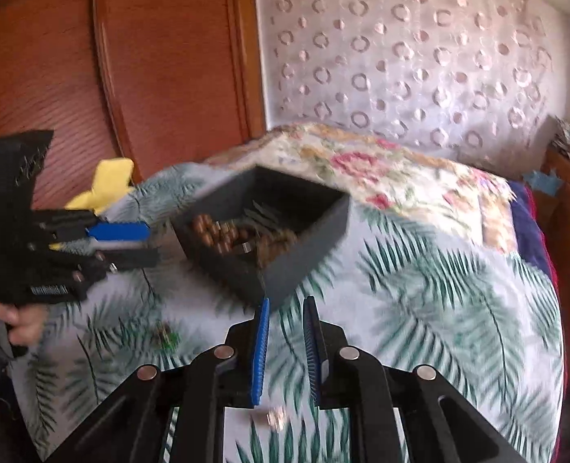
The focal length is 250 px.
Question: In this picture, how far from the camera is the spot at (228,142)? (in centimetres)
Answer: 126.6 cm

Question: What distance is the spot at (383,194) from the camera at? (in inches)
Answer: 33.2 in

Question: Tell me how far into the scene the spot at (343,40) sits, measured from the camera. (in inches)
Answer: 58.4 in

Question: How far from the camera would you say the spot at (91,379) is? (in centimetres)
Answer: 14.8 cm

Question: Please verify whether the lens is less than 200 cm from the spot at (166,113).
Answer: yes

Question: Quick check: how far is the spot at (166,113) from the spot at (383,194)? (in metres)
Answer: 0.915 m

